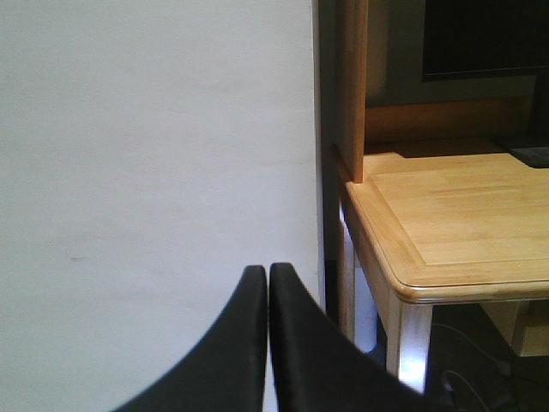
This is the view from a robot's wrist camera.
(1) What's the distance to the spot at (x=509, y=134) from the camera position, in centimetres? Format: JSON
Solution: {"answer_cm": 92.2}
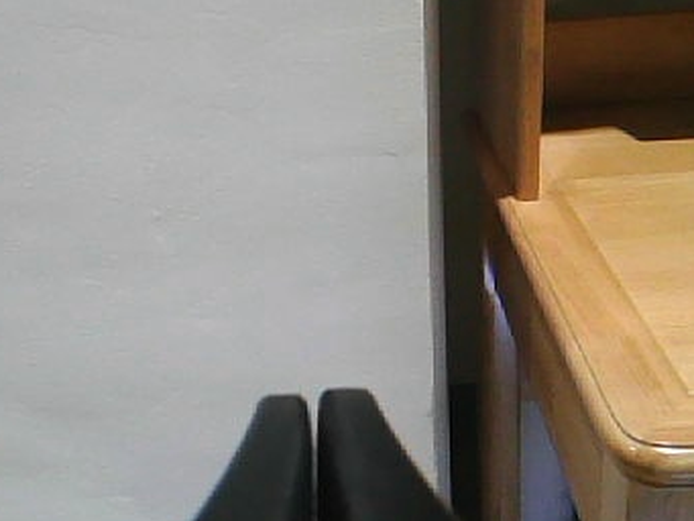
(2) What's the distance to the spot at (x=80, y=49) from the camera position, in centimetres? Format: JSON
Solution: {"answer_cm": 70.1}
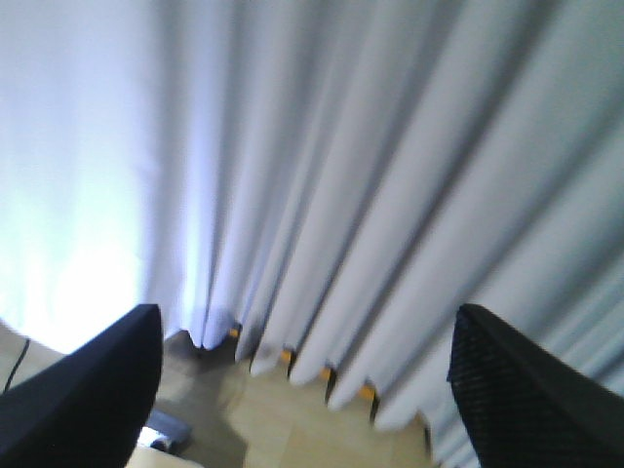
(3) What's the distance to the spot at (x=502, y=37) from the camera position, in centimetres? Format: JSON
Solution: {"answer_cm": 62.4}
